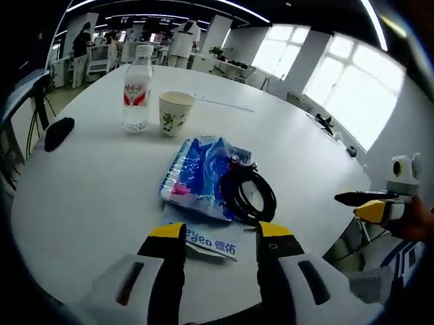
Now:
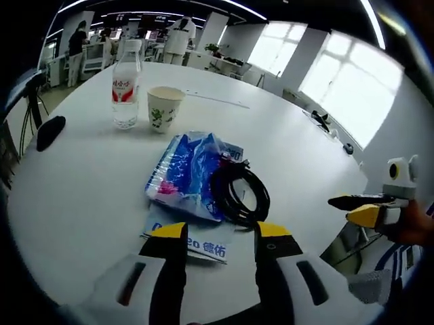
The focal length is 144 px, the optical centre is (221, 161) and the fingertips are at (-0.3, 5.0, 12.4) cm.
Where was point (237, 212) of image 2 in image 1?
[246, 212]
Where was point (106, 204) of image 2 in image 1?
[119, 205]
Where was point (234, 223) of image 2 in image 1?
[244, 222]
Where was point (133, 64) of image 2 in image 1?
[144, 69]
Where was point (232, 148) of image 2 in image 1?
[241, 152]
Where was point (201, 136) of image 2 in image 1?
[211, 140]
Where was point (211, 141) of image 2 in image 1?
[221, 145]
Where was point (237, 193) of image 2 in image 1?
[245, 195]
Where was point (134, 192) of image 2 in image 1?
[147, 194]
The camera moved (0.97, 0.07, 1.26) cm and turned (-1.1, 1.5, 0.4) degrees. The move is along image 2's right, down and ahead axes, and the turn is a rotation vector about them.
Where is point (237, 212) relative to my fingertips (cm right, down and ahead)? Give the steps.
Match in image 1: (246, 212)
Lens distortion: small
Without the rotation = (246, 212) rotated by (1.1, -1.5, -0.4) degrees = (242, 209)
Parallax in x = 242 − 237 = 5 px, too small to triangulate
Depth by eye ≈ 18.8 cm
Right of the camera ≈ 2.2 cm
Down from the camera ≈ 7.0 cm
Offset = (right, down, depth) − fingertips = (2.2, 7.0, 18.8) − (-0.3, 5.0, 12.4) = (2.5, 2.0, 6.4) cm
Is that point where the fingertips would close? no
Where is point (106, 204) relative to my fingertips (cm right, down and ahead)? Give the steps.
Match in image 1: (119, 205)
Lens distortion: too large to triangulate
Depth by eye ≈ 13.8 cm
Right of the camera ≈ -15.2 cm
Down from the camera ≈ 5.8 cm
Offset = (right, down, depth) − fingertips = (-15.2, 5.8, 13.8) − (-0.3, 5.0, 12.4) = (-14.9, 0.8, 1.4) cm
Is that point where the fingertips would close? no
